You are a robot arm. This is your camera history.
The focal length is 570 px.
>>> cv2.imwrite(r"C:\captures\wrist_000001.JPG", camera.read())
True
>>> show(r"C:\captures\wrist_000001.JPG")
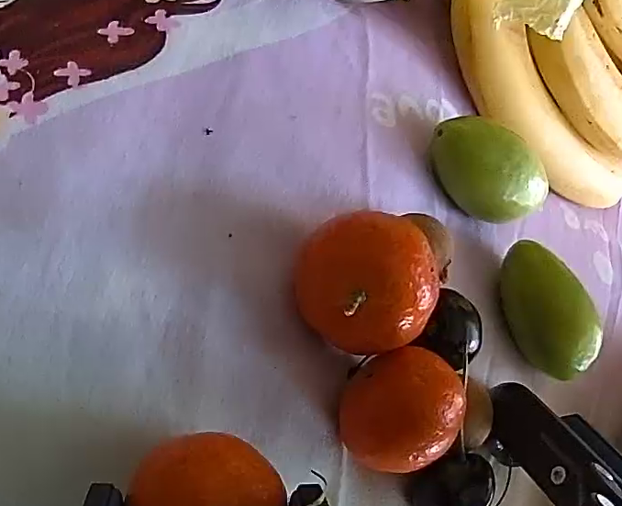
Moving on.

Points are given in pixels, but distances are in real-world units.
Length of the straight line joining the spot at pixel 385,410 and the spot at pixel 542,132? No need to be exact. approx. 17 centimeters
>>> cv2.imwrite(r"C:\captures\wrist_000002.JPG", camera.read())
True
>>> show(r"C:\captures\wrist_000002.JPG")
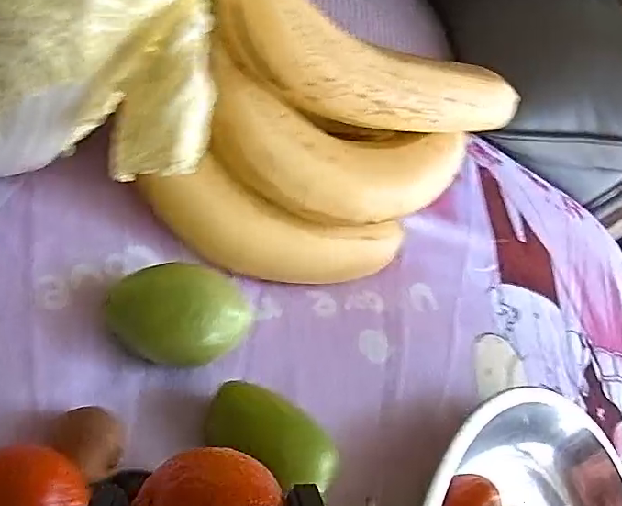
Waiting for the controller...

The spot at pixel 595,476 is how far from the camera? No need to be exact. approx. 31 centimeters
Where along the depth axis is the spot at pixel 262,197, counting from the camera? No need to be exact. approx. 24 centimeters
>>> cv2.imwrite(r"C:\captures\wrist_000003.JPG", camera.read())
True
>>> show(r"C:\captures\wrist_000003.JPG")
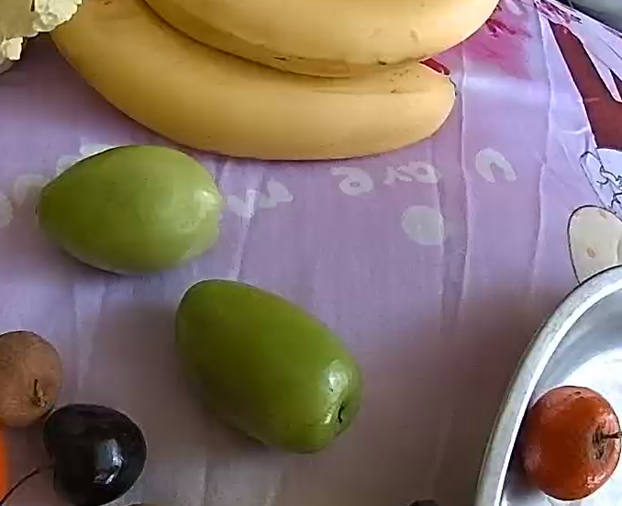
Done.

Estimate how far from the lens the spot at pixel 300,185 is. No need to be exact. approx. 20 centimeters
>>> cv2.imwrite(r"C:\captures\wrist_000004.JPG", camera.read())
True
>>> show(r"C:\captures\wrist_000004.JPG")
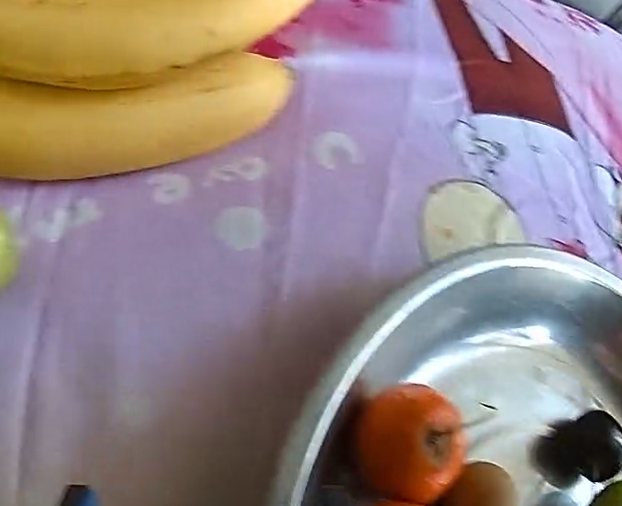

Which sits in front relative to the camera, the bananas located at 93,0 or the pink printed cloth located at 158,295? the bananas
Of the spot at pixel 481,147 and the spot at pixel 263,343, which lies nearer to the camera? the spot at pixel 263,343
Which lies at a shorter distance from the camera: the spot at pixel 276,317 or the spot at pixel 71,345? the spot at pixel 71,345
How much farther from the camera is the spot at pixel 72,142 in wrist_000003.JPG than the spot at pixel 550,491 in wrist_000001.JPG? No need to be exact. 4 centimeters
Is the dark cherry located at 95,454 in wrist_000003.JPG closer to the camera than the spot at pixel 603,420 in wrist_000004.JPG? yes
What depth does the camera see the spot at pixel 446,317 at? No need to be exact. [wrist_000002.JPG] approx. 32 centimeters
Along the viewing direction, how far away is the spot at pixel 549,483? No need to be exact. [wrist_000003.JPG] approx. 16 centimeters
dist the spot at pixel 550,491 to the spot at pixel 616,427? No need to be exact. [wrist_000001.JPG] approx. 13 centimeters
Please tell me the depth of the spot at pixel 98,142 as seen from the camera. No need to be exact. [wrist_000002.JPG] approx. 24 centimeters
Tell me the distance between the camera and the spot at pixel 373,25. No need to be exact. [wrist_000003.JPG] approx. 18 centimeters
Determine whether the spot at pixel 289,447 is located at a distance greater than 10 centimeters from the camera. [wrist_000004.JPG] yes
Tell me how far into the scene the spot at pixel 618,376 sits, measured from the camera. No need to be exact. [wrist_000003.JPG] approx. 21 centimeters
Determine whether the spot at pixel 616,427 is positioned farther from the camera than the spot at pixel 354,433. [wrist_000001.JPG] yes
